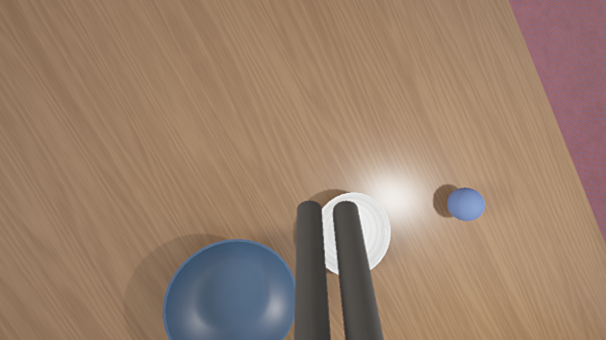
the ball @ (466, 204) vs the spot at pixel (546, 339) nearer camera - The ball @ (466, 204)
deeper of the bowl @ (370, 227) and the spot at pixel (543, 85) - The spot at pixel (543, 85)
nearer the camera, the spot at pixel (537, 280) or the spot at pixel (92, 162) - The spot at pixel (92, 162)
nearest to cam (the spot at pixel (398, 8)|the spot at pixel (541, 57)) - The spot at pixel (398, 8)
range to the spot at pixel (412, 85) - 0.451 m
